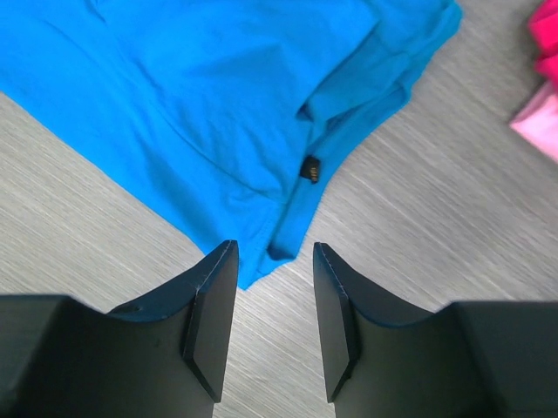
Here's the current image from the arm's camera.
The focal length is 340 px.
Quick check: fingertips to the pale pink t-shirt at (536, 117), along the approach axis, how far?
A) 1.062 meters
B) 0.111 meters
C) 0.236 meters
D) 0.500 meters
B) 0.111 meters
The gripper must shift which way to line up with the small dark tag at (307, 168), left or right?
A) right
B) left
A) right
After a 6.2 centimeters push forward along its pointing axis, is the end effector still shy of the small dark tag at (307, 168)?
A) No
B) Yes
B) Yes
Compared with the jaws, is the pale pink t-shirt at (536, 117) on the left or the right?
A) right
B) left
A) right
